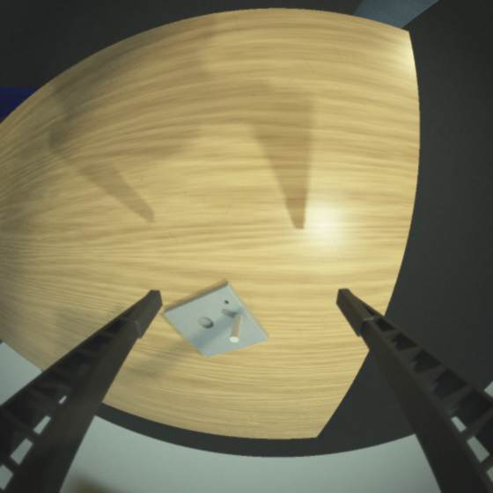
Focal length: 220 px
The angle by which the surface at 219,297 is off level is 1 deg.
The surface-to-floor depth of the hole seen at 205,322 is 5 mm.
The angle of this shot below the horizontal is 65 deg.
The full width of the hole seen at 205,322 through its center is 16 mm.
